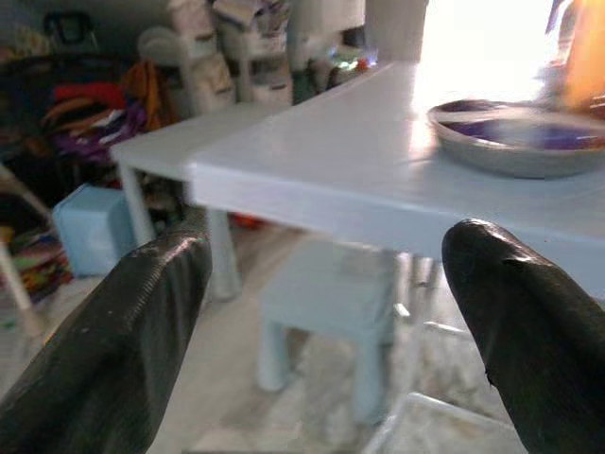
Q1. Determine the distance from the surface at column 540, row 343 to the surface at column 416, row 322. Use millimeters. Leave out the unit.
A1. 789

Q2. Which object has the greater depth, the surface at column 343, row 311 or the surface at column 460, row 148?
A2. surface at column 343, row 311

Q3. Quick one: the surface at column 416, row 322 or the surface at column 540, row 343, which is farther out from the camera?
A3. surface at column 416, row 322

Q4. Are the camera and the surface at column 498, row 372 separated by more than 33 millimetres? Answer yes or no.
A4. Yes.

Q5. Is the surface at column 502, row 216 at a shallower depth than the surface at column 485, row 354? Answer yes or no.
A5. No.

